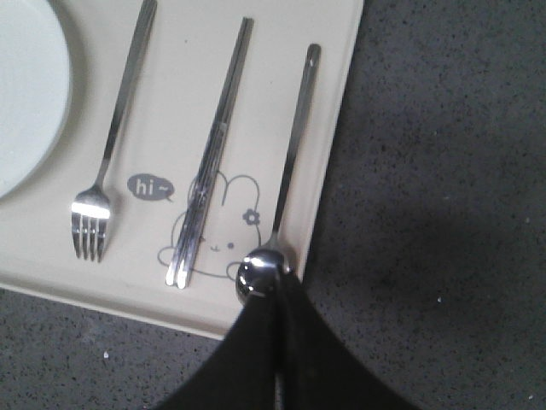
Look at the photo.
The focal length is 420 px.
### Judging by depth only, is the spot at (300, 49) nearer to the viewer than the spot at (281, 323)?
no

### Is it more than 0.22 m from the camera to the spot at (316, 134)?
yes

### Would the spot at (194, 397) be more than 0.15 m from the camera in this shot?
no

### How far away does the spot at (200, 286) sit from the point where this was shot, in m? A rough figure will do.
0.28 m

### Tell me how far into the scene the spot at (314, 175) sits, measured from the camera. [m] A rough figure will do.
0.28 m

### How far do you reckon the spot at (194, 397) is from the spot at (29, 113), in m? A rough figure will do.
0.29 m

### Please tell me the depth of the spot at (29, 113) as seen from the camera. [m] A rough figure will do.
0.29 m

